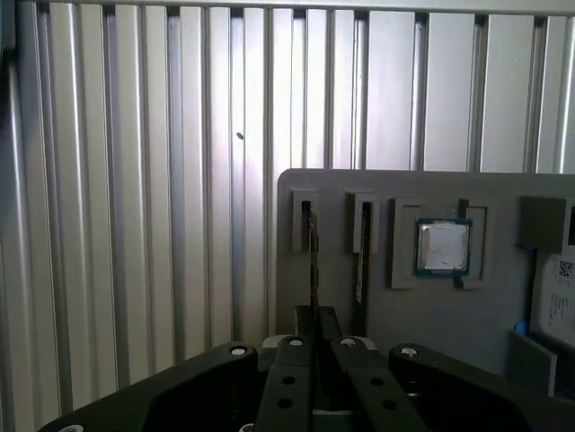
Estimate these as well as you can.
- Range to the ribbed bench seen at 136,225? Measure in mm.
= 233
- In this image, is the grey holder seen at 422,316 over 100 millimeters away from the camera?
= yes
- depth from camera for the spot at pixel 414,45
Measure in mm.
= 228
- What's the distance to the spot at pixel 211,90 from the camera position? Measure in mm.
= 226
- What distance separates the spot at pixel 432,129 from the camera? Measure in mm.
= 233
